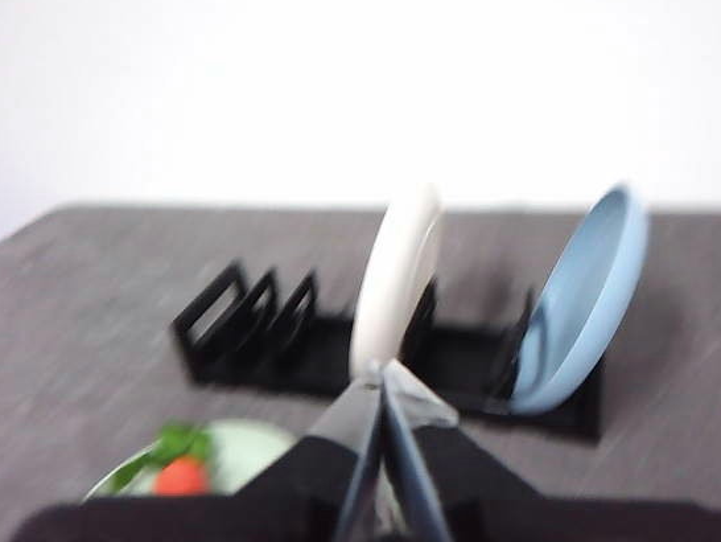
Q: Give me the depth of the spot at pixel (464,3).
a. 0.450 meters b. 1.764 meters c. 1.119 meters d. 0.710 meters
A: d
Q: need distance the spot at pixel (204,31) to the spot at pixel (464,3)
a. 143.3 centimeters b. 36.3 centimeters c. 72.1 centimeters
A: b
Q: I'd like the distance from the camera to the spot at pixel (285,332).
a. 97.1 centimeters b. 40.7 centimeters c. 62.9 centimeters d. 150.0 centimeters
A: c
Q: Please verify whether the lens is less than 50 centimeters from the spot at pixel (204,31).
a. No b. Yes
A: a
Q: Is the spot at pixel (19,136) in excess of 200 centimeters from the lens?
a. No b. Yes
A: a
